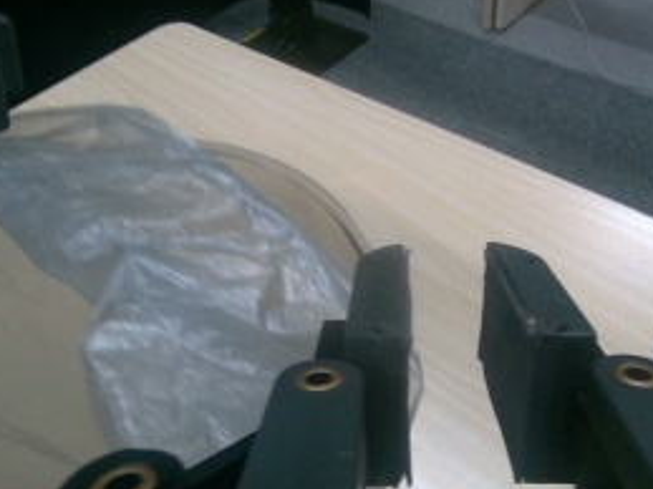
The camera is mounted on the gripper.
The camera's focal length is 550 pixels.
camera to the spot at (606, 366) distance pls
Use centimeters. 7.0 centimetres.
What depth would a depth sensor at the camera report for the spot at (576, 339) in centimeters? Close to 7.3 centimetres.
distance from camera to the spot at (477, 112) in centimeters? The camera is 139.8 centimetres from the spot at (477, 112).
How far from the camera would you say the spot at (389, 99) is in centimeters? About 148.4 centimetres.
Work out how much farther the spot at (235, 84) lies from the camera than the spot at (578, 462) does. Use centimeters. 41.6 centimetres, approximately.
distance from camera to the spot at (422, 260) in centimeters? I'd estimate 33.9 centimetres.
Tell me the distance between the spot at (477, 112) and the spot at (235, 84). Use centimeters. About 104.4 centimetres apart.
